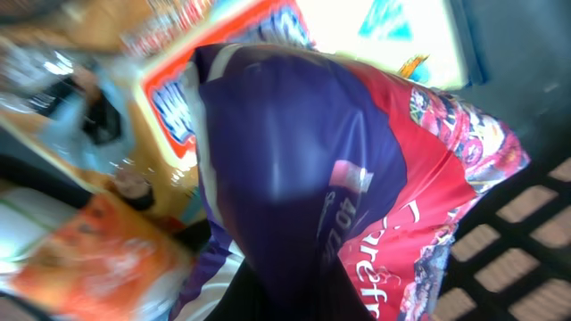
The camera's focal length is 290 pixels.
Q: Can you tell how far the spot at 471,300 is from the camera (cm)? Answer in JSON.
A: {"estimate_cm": 15.0}
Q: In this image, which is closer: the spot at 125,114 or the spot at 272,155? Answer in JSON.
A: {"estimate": "spot at 272,155"}
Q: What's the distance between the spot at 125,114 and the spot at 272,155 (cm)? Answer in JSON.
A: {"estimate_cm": 10.3}
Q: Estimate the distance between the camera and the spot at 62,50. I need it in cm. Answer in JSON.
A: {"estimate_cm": 12.0}
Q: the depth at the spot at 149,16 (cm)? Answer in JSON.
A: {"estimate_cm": 13.1}
